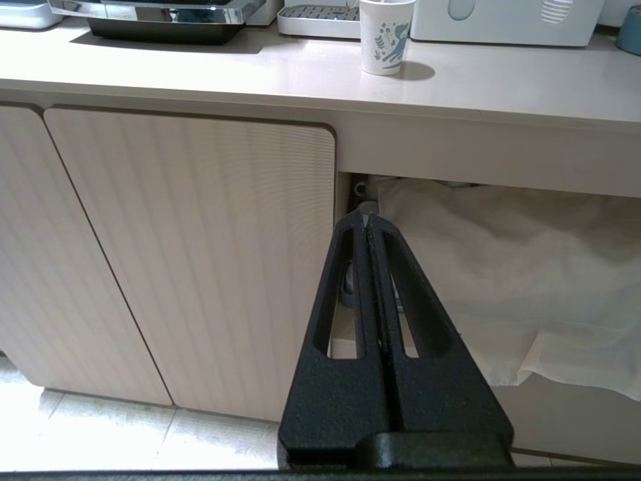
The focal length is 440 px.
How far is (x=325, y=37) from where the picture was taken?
0.705 m

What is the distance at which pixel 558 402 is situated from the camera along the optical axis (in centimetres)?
88.7

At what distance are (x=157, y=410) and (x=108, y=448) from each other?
0.456 ft

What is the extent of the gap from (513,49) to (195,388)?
0.965m

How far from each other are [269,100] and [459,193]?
0.471m

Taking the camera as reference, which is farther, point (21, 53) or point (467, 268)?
point (467, 268)

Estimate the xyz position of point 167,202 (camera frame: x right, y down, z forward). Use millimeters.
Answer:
(-234, -58, 674)

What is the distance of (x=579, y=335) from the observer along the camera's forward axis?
810 millimetres

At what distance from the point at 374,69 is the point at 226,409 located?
0.884 meters

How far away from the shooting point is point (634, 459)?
3.220 feet

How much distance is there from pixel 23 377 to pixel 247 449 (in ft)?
2.259

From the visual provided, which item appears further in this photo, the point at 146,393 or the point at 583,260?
the point at 146,393

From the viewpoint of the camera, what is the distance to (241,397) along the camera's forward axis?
1.044 meters

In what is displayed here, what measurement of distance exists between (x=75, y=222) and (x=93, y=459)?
67.8 cm

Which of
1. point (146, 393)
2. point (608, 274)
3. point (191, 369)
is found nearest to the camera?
point (608, 274)

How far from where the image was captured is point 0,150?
2.162 feet

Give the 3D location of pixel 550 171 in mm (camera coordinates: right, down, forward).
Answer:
(294, -88, 552)

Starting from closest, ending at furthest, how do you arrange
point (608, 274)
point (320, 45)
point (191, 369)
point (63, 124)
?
point (63, 124) < point (320, 45) < point (608, 274) < point (191, 369)

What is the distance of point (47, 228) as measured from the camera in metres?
0.758

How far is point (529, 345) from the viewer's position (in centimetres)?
82.9

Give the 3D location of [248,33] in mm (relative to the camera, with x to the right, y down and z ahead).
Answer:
(-119, -344, 728)

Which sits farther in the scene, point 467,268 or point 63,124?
point 467,268

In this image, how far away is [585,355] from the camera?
0.805 m
